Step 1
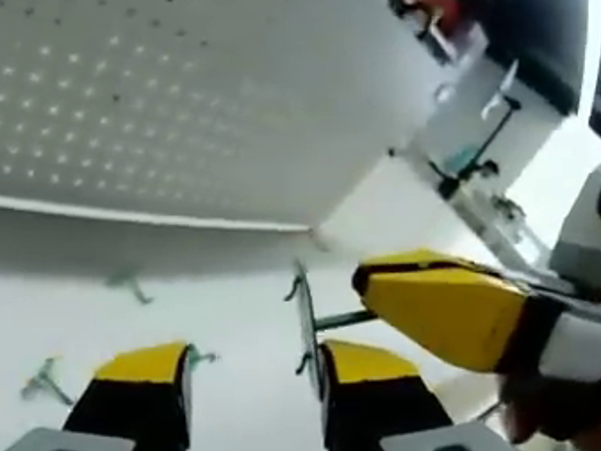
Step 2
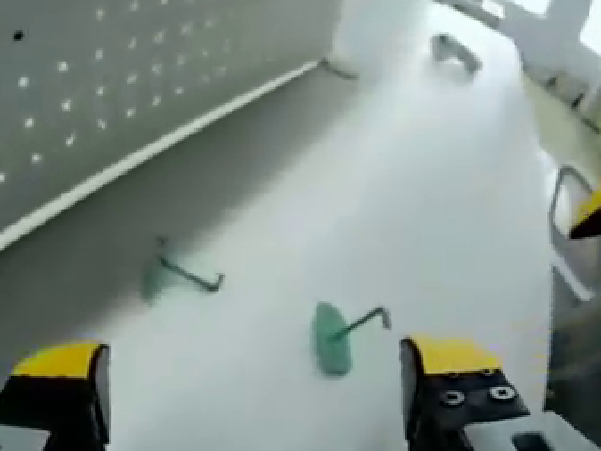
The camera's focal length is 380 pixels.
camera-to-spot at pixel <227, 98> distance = 34.1 cm
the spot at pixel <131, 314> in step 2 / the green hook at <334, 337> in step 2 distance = 11.4 cm
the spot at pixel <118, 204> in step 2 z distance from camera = 24.0 cm
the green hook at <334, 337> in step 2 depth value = 21.1 cm
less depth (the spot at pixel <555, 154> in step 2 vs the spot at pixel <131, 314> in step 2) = the spot at pixel <131, 314> in step 2
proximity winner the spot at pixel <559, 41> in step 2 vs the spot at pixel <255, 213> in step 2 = the spot at pixel <255, 213> in step 2
